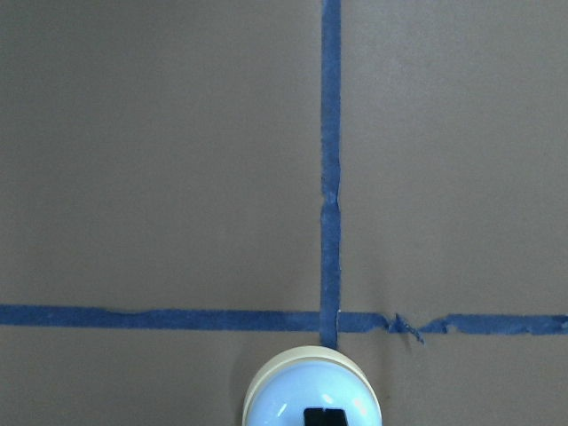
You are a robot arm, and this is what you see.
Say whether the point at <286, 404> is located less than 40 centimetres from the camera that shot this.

Yes

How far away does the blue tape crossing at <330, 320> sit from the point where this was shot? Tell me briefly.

Around 20.0 centimetres.

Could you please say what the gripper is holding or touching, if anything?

A dark shape at the bottom edge, possibly the gripper's tip, overlaps a round pale blue object, but it isn't clear whether it is touching or holding it.

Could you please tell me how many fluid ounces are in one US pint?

16 fluid ounces

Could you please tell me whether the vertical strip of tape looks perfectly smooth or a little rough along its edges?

A little rough

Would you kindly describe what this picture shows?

A grey-brown surface is marked with crossing strips of blue tape, and a round, pale blue object with a cream rim sits near the bottom edge with a small dark shape in front of it.

